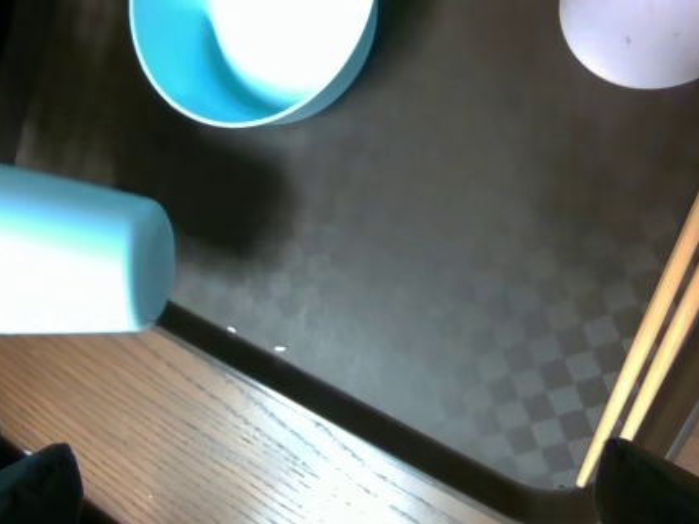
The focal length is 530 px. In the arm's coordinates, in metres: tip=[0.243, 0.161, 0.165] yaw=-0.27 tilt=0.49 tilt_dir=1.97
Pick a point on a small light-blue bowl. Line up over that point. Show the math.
Small light-blue bowl: pixel (252, 63)
Where the gripper would land: (439, 348)
Error right in the image ~ -0.098 m
Error up in the image ~ 0.145 m
Image right, in the arm's axes = (cos(yaw), sin(yaw)) = (cos(-0.27), sin(-0.27)) = (0.964, -0.267)
Image up, in the arm's axes = (-sin(yaw), cos(yaw)) = (0.267, 0.964)
Move = error right * image right + error up * image up = -0.098 * (0.964, -0.267) + 0.145 * (0.267, 0.964) = (-0.056, 0.166) m
Target = tip + move = (0.243, 0.161) + (-0.056, 0.166) = (0.187, 0.327) m
Length of the move = sqrt((-0.056)**2 + 0.166**2) = 0.175 m
Already lined up (within 0.02 m)? 0.175 >= 0.02, so no
